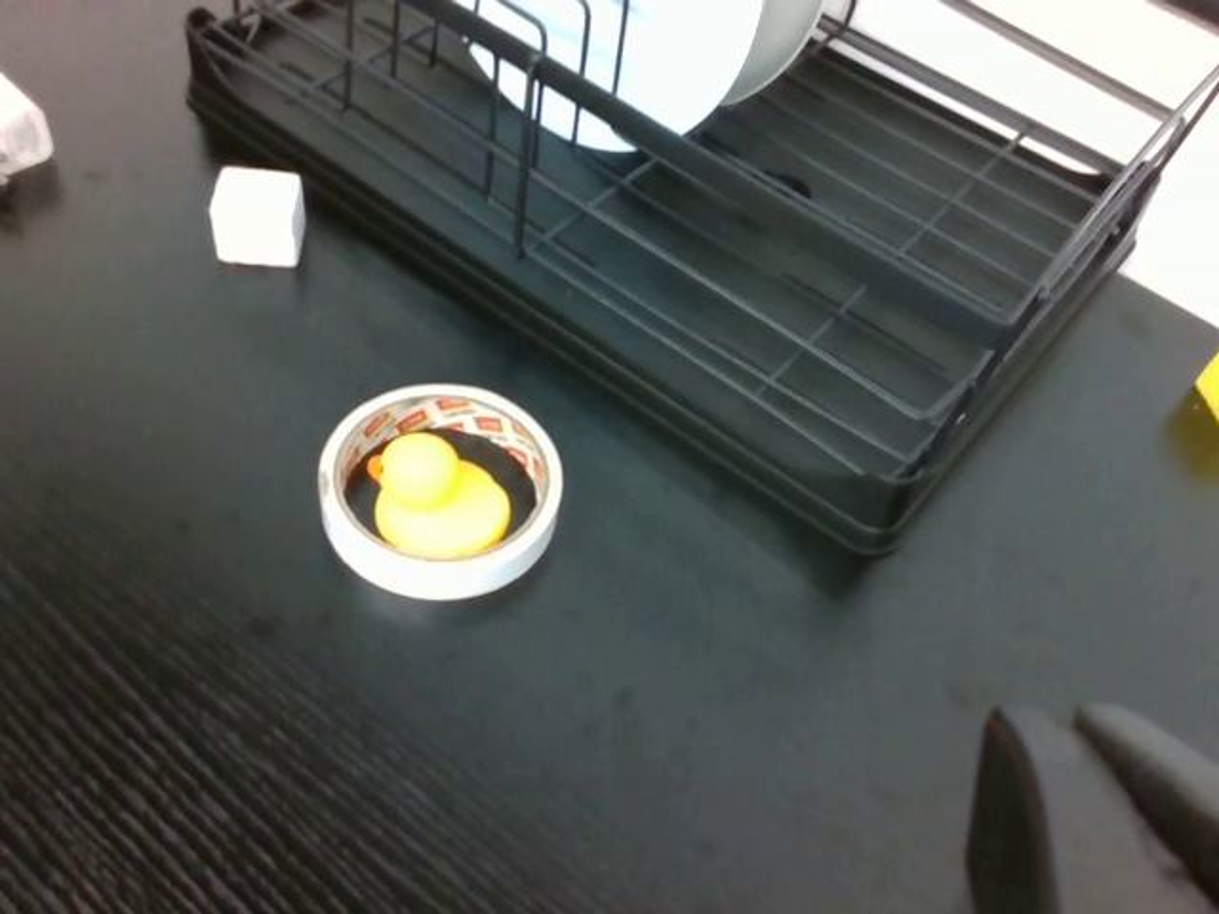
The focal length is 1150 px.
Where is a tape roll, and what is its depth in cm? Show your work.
Position in the image: (471, 410)
Endpoints: (319, 493), (560, 493)
Span in the image = 560 − 319 = 241 px
Physical span ≈ 9.2 cm
Distance = focal length × physical span / span in the image = 1150 × 9.2 / 241 = 43.9 cm
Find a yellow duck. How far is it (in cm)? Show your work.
Position in the image: (442, 509)
Endpoints: (383, 453), (480, 550)
Span in the image = √((480 − 383)² + (550 − 453)²) = 137 px
Physical span ≈ 5.1 cm
Distance = focal length × physical span / span in the image = 1150 × 5.1 / 137 = 42.8 cm
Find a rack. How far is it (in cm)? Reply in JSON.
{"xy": [819, 280], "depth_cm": 57.3}
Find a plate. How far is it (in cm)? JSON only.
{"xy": [682, 56], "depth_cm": 57.5}
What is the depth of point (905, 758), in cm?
42.6
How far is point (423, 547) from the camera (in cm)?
43.2
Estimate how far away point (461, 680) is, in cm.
41.8
